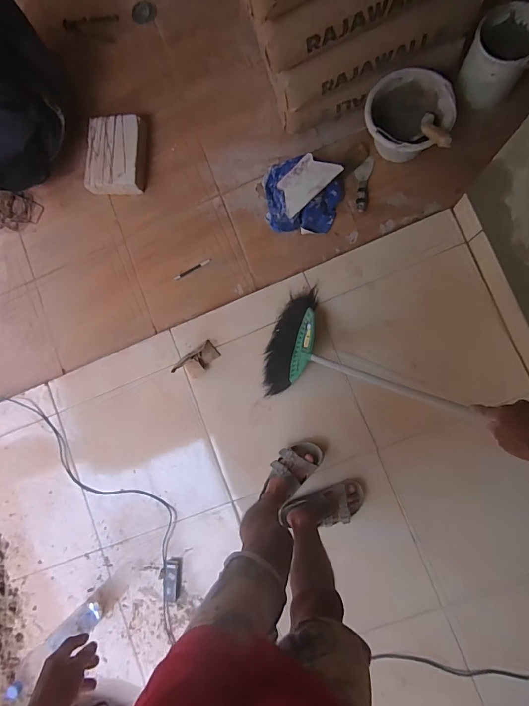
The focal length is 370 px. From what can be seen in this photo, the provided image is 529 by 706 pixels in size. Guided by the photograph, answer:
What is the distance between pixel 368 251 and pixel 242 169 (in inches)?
20.40

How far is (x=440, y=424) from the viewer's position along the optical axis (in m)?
1.106

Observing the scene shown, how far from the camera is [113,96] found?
125.7 cm

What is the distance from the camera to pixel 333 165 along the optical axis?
3.782ft

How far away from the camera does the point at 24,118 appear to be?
114.4 cm

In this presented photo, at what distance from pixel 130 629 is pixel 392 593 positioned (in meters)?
0.840

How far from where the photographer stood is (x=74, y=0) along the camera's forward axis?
1.300 meters

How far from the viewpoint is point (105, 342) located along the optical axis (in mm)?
1324

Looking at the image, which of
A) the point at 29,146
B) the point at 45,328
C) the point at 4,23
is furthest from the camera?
the point at 45,328

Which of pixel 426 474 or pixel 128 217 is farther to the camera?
pixel 128 217

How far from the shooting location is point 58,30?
128.4 centimetres

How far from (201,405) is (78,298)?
23.73 inches

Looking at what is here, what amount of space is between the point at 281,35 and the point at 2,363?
1.350 meters

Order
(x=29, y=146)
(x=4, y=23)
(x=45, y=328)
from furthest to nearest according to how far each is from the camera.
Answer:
(x=45, y=328) → (x=29, y=146) → (x=4, y=23)

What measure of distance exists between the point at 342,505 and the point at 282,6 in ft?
4.138

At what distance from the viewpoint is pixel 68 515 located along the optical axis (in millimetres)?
1256

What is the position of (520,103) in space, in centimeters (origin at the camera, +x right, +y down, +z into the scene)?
(75.6, -73.5, 109.4)

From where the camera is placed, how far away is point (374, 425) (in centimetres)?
113.4

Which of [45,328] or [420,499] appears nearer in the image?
[420,499]

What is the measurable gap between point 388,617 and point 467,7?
66.57 inches

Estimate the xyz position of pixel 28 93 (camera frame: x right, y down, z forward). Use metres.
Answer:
(-0.716, -0.785, 1.123)

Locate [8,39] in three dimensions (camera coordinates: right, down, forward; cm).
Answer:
(-72.0, -87.9, 104.2)

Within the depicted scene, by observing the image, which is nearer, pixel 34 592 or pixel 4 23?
pixel 4 23
